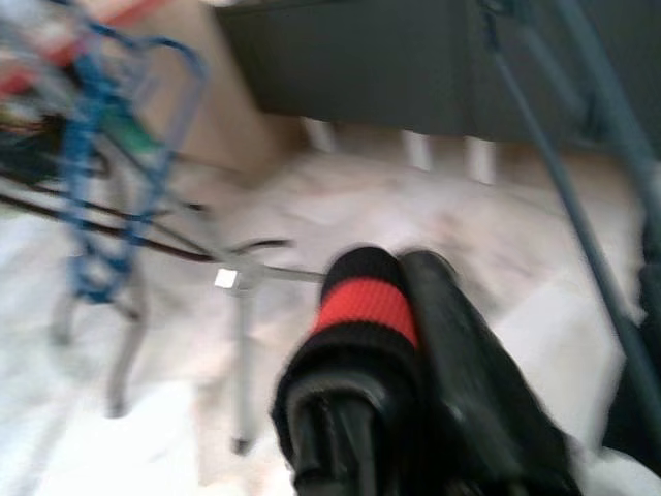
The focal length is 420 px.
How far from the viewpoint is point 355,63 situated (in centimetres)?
98.8

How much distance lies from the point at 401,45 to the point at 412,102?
0.437 feet

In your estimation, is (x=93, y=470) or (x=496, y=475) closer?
(x=496, y=475)

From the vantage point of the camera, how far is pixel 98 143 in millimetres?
537

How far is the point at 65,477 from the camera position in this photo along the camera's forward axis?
90.9cm

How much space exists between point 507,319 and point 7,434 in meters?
1.243

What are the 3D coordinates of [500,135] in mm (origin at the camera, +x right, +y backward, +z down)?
(367, -894, -239)

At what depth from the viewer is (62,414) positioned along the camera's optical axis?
1.034m

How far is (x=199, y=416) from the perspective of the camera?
91.4 centimetres

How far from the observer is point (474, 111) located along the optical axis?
893mm

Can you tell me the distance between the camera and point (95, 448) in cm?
93.7

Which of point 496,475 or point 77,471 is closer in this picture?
point 496,475

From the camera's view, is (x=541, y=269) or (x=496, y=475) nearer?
(x=496, y=475)

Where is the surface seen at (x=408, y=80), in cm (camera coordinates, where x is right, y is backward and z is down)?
(17.6, -93.5, -37.6)

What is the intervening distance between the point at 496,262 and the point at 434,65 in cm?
46.0

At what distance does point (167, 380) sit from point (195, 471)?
24.8 cm

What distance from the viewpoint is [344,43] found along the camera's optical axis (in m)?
0.967

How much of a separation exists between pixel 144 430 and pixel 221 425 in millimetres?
198

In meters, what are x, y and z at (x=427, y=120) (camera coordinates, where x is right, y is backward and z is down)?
(0.228, -0.982, -0.298)

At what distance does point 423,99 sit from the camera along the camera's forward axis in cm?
94.7

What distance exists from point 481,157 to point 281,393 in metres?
1.101
